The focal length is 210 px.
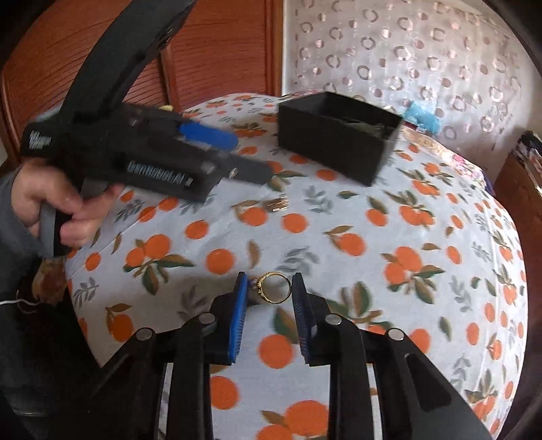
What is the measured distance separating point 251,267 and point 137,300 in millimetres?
89

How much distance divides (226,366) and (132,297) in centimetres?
8.5

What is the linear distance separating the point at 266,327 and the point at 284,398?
0.154ft

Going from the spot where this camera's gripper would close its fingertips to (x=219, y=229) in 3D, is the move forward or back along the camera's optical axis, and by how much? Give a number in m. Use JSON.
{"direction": "forward", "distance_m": 0.035}

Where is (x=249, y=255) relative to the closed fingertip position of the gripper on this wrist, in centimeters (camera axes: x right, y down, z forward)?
(-1.6, -1.7, 2.0)

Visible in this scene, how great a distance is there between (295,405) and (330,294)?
0.247 feet

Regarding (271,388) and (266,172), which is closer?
(271,388)

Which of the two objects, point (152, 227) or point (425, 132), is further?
point (425, 132)

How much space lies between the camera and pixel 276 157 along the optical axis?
0.230 metres

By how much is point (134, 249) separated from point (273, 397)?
0.503ft

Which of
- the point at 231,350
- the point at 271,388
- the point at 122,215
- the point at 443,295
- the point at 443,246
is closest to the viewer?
the point at 231,350

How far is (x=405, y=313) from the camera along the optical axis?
11.5 centimetres

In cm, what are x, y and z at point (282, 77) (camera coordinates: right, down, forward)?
(13.3, -168.3, 187.0)

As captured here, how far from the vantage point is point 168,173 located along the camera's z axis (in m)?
0.086

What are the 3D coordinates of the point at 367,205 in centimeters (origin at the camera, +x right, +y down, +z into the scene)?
(9.2, -2.2, 18.1)

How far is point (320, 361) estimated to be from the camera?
2.44 inches

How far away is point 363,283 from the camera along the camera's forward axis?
133 mm

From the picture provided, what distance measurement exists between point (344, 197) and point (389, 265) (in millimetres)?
77

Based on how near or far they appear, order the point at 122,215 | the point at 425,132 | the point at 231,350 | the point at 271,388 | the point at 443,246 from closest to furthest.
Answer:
the point at 231,350, the point at 271,388, the point at 443,246, the point at 122,215, the point at 425,132

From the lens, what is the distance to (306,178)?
206 mm

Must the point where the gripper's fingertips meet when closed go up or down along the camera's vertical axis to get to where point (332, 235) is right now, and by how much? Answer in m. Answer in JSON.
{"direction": "up", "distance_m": 0.031}

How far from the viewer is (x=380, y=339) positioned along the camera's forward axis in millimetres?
65

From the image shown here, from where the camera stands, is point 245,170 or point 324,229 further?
point 324,229

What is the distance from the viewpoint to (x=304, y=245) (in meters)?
0.154

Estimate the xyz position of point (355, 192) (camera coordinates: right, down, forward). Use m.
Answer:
(0.085, -0.035, 0.193)

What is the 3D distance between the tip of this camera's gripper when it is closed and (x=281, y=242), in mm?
38

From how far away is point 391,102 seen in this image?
4.695 ft
